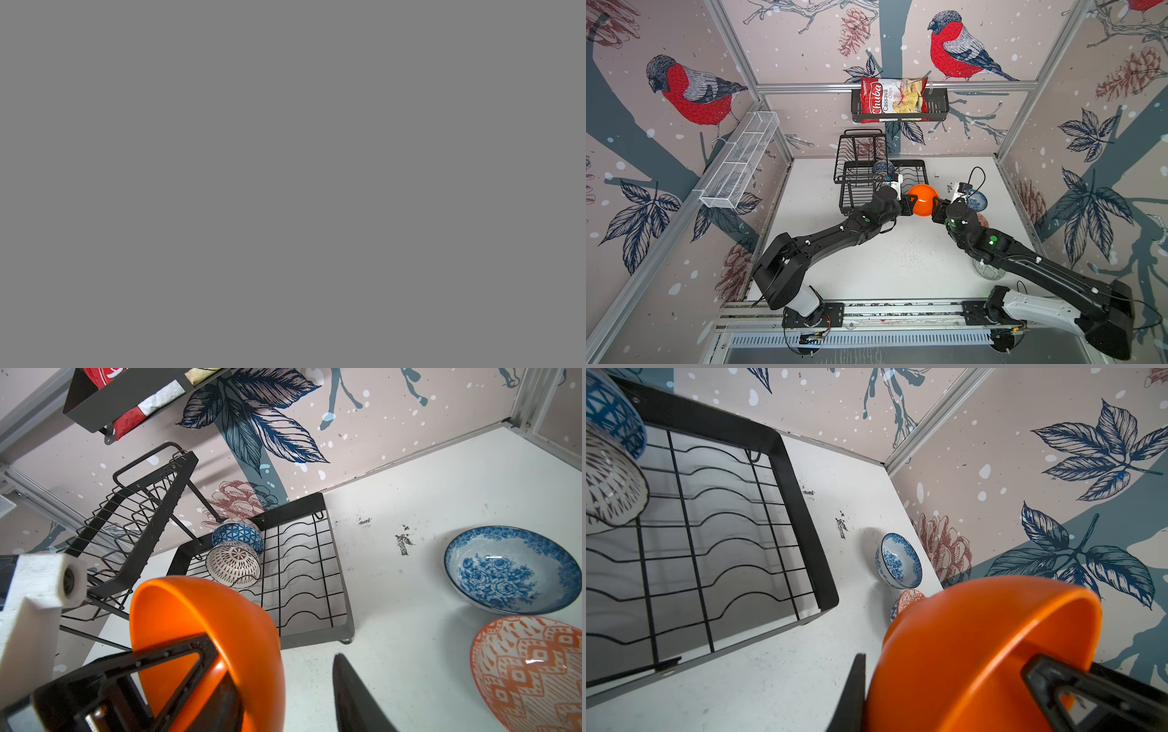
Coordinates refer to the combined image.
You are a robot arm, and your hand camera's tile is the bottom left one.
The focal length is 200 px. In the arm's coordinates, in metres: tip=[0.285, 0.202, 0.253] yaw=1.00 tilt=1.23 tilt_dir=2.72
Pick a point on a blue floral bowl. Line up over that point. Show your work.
Blue floral bowl: at (504, 570)
Going straight down, the gripper lands at: (360, 715)
Offset right in the picture ≈ 0.230 m
Offset up in the picture ≈ 0.139 m
Picture right, in the arm's axes = (cos(yaw), sin(yaw)) = (cos(1.00), sin(1.00)) = (0.540, 0.841)
Picture up, in the arm's axes = (-sin(yaw), cos(yaw)) = (-0.841, 0.540)
Move = offset right × picture right + offset up × picture up = 0.230 × (0.540, 0.841) + 0.139 × (-0.841, 0.540) = (0.007, 0.268) m
Goal = tip + move = (0.285, 0.202) + (0.007, 0.268) = (0.292, 0.470) m
Distance to move = √(0.007² + 0.268²) = 0.268 m
Lined up to begin with (within 0.02 m)? 0.268 ≥ 0.02, so no
